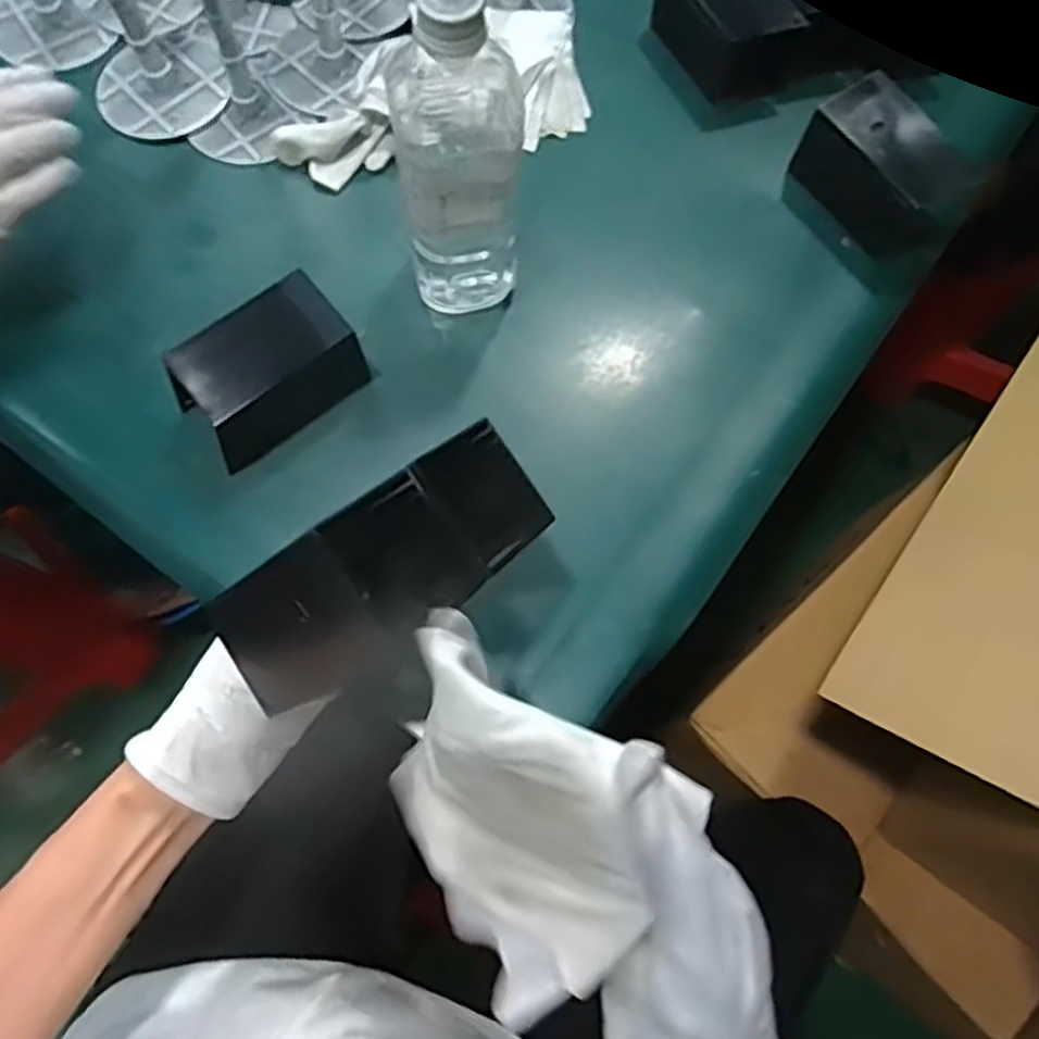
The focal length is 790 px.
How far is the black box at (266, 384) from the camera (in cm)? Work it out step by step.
Edges: (184, 412), (334, 307)
Real span ≈ 10.7 cm
Span in pixels = sqrt((334 - 184)^2 + (412 - 307)^2) = 183 px
Depth = focal length * real span / span in pixels = 790 * 10.7 / 183 = 46.2 cm
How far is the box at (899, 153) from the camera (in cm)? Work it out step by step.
Edges: (819, 105), (948, 232)
Real span ≈ 11.9 cm
Span in pixels = sqrt((948 - 819)^2 + (232 - 105)^2) = 181 px
Depth = focal length * real span / span in pixels = 790 * 11.9 / 181 = 51.9 cm
